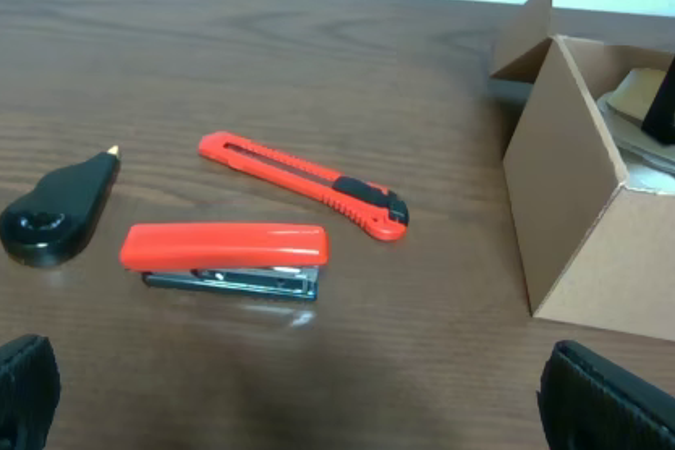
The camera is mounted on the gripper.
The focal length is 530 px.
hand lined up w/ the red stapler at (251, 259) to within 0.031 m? No.
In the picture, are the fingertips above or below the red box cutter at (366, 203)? Below.
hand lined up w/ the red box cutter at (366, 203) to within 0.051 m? No.
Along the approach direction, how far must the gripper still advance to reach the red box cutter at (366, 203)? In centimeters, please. About 21.1 cm.
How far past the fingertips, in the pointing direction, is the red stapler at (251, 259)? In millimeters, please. About 142 mm.
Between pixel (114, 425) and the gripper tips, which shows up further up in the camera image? The gripper tips.
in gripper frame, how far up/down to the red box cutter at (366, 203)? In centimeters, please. Down by 8.0 cm.
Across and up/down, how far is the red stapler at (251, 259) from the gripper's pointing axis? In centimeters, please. Left by 2.2 cm, down by 7.4 cm.
